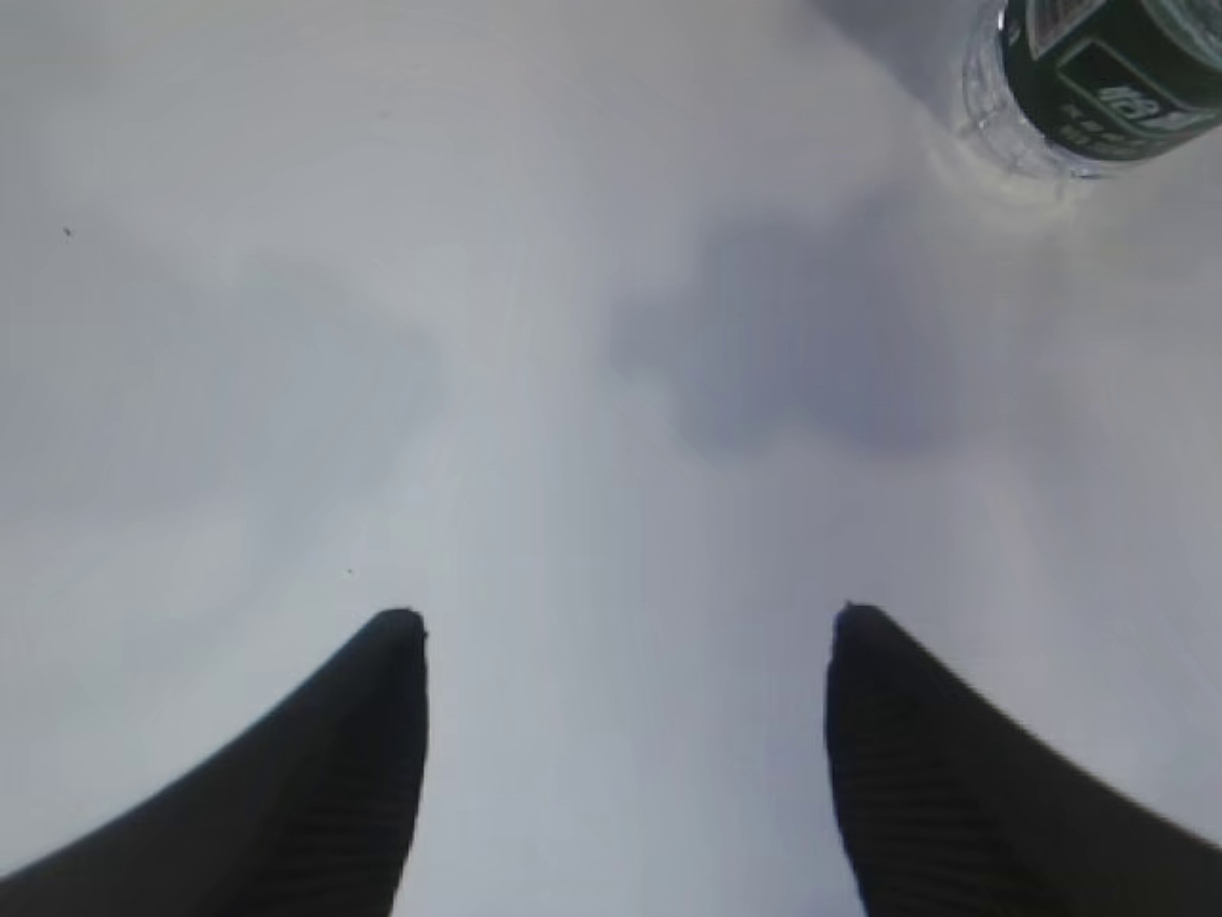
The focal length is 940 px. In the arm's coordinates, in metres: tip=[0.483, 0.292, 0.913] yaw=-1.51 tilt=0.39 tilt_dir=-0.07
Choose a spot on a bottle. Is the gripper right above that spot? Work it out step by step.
Bottle: pixel (1079, 86)
Where the gripper would land: (594, 550)
Offset right in the image ≈ 0.107 m
Offset up in the image ≈ 0.111 m
Image right, in the arm's axes = (cos(yaw), sin(yaw)) = (cos(-1.51), sin(-1.51)) = (0.061, -0.998)
Image up, in the arm's axes = (-sin(yaw), cos(yaw)) = (0.998, 0.061)
Move = offset right × image right + offset up × image up = 0.107 × (0.061, -0.998) + 0.111 × (0.998, 0.061) = (0.117, -0.100) m
Target = tip + move = (0.483, 0.292) + (0.117, -0.100) = (0.600, 0.192) m
Length of the move = √(0.117² + (-0.100)²) = 0.154 m
Lined up (within 0.02 m)? 0.154 ≥ 0.02, so no
